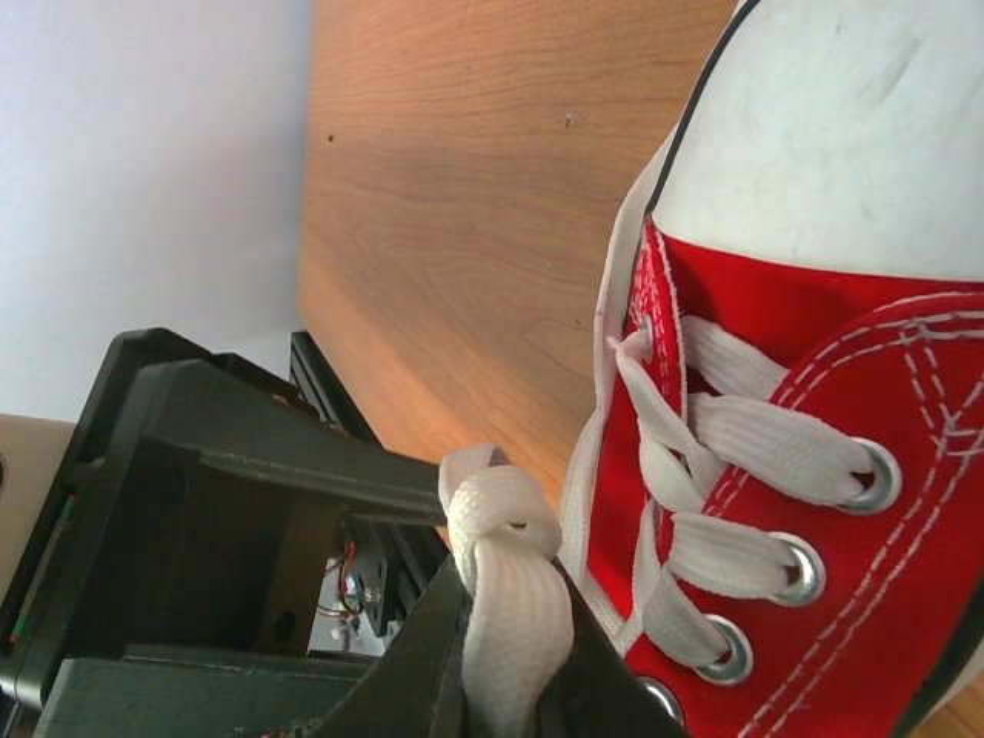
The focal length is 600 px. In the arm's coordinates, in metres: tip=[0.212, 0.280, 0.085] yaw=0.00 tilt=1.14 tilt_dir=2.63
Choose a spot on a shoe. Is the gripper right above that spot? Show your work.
Shoe: pixel (774, 500)
Going straight down, the gripper lands at: (645, 556)
Error right in the picture ≈ 0.032 m
Error up in the picture ≈ 0.017 m
Picture right, in the arm's axes = (cos(yaw), sin(yaw)) = (cos(0.00), sin(0.00)) = (1.000, 0.000)
Picture up, in the arm's axes = (-sin(yaw), cos(yaw)) = (0.000, 1.000)
Move = error right × picture right + error up × picture up = 0.032 × (1.000, 0.000) + 0.017 × (0.000, 1.000) = (0.032, 0.017) m
New position = tip + move = (0.212, 0.280) + (0.032, 0.017) = (0.244, 0.297) m
Distance to move = √(0.032² + 0.017²) = 0.036 m
Lined up (within 0.02 m)? 0.036 ≥ 0.02, so no
